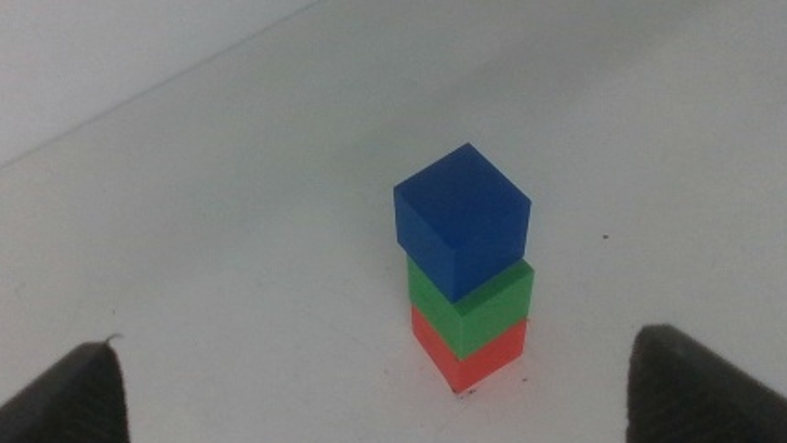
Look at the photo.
(1) Give me the width of the blue cube, please.
A. 0.121 meters B. 0.068 meters C. 0.216 meters D. 0.385 meters
Solution: B. 0.068 meters
